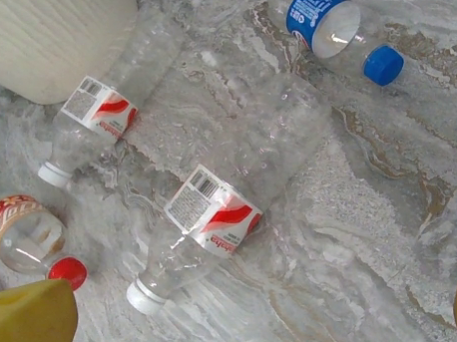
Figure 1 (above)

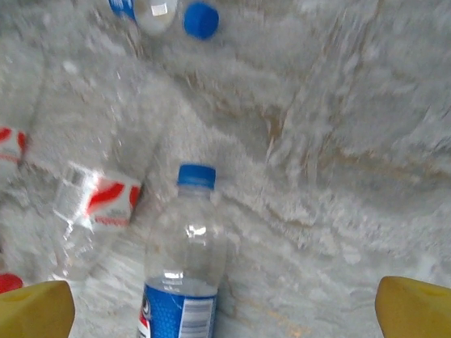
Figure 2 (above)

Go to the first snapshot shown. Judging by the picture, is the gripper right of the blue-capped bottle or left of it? left
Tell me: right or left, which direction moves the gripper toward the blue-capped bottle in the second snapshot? left
